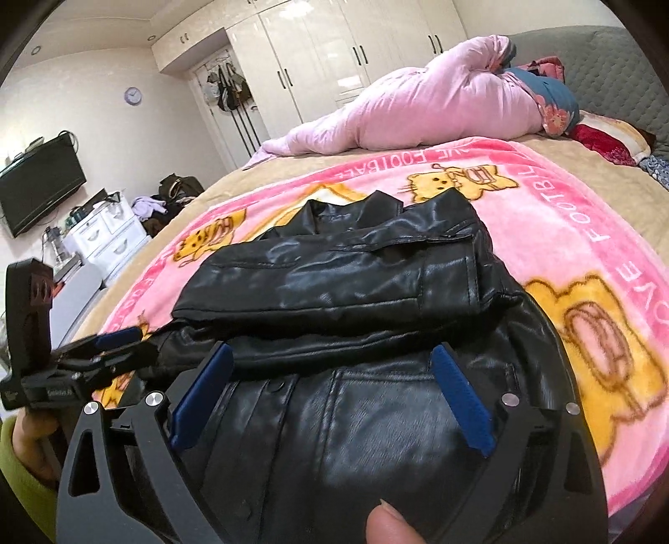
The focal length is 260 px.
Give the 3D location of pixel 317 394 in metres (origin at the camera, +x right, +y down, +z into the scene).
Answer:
(-0.012, 0.091, 0.180)

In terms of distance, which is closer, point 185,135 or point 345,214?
point 345,214

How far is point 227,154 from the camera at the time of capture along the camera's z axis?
316.7 cm

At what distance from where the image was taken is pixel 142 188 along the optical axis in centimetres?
186.0

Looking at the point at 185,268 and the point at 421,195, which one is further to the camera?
the point at 185,268

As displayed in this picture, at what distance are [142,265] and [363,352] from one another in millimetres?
848

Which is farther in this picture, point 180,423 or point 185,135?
point 185,135

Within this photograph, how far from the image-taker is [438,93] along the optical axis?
0.58 m

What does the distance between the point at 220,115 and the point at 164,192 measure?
158.0 cm

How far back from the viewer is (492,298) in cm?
17.9

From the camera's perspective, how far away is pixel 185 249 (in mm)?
602

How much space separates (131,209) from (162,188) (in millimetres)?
647

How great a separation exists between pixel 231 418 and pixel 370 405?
0.12m

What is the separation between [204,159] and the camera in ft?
9.28

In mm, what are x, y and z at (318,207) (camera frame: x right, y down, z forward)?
(-25, -125, 464)

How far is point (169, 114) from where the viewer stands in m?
2.16

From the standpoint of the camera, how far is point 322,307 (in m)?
0.22
